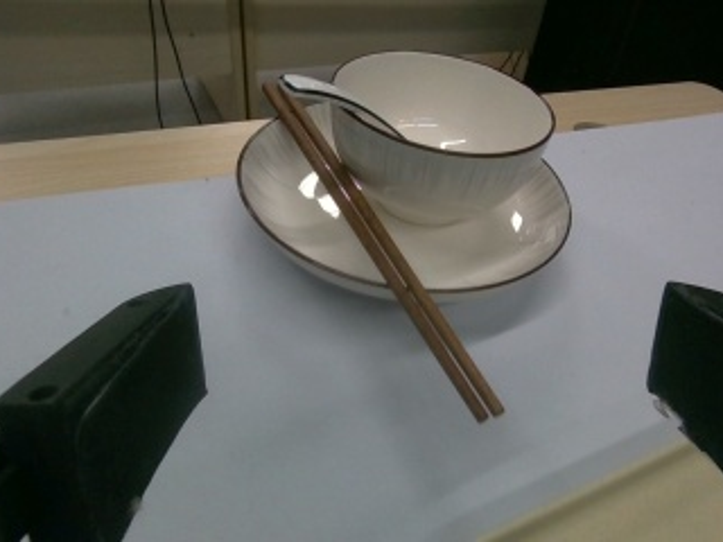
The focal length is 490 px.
**Does the point at x=355, y=28 appear closer to the camera than the point at x=218, y=355 in this picture?**
Nope

**What is the true 3D distance from the point at x=170, y=199 to the chopsticks @ x=396, y=272?**
15.2 centimetres

